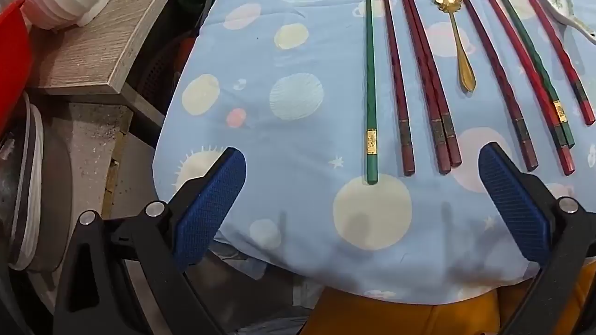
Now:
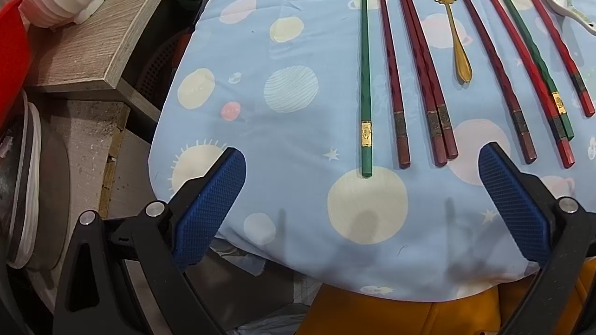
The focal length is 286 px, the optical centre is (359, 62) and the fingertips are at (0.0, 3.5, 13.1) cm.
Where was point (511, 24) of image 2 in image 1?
[513, 32]
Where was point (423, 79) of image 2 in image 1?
[427, 87]
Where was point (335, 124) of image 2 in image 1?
[340, 132]
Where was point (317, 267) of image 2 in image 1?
[316, 269]
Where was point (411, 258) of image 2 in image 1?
[411, 260]
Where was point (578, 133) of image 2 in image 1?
[578, 141]
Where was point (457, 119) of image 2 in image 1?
[461, 127]
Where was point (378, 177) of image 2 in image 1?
[383, 185]
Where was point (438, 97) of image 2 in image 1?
[442, 105]
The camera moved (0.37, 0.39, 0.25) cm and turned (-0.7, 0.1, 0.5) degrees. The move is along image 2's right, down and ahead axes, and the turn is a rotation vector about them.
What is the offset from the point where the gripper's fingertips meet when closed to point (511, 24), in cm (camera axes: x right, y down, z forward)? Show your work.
Same point in image 1: (513, 32)
Lens distortion: too large to triangulate
Depth by eye: about 23.2 cm
Right of the camera: about 13.8 cm
Down from the camera: about -3.5 cm
Offset = (right, down, depth) - fingertips = (13.8, -3.5, 23.2) - (0.0, 3.5, 13.1) = (13.8, -7.0, 10.1) cm
Between the fingers? no
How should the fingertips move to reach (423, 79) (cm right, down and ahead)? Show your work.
Same point in image 1: (427, 87)
Lens distortion: small
With the camera's turn undone = (427, 87) rotated by (0.7, -0.1, -0.5) degrees = (427, 83)
Parallax in x = 427 - 423 = 4 px, too small to triangulate
Depth by eye: about 21.5 cm
Right of the camera = (x - centre x) * depth / focal length = (423 - 359) * 21.5 / 286 = 4.8 cm
Down from the camera = (y - centre y) * depth / focal length = (79 - 62) * 21.5 / 286 = 1.3 cm
Offset = (right, down, depth) - fingertips = (4.8, 1.3, 21.5) - (0.0, 3.5, 13.1) = (4.8, -2.2, 8.4) cm
Between the fingers? no
